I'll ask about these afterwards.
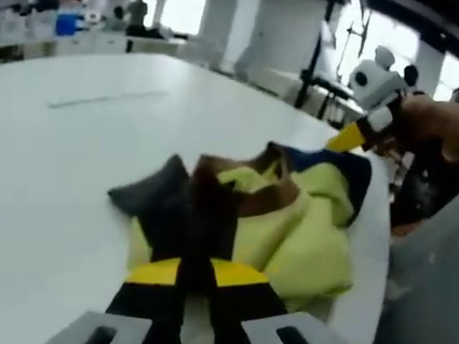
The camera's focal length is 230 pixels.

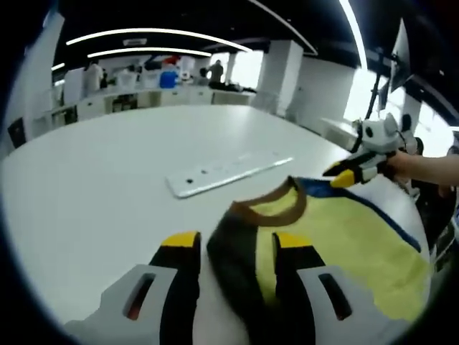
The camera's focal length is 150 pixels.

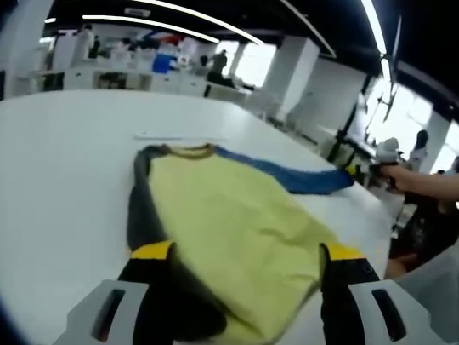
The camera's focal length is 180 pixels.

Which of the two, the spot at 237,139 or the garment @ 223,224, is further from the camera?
The spot at 237,139.
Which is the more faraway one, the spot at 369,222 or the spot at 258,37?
The spot at 258,37.
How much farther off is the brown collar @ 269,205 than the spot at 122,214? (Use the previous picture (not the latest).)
About 6.2 cm.
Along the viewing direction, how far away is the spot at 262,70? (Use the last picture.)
About 474.4 cm.
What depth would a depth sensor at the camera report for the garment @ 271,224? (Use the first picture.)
About 14.3 cm.
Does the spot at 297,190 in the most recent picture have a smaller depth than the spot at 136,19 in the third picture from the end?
Yes.
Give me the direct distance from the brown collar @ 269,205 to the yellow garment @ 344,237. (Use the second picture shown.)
About 12.7 cm.
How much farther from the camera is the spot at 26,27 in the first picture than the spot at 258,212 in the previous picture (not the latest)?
95.9 cm.
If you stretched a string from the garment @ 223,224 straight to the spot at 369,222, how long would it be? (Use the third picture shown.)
About 42.9 cm.
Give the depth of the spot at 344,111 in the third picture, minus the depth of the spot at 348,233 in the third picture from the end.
354.9 cm.
